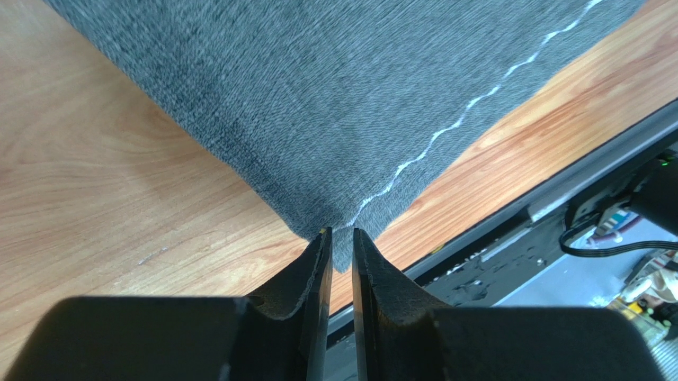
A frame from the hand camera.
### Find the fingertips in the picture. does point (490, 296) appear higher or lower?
lower

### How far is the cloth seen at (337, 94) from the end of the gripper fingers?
6.0 cm

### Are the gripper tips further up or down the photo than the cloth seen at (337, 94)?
down

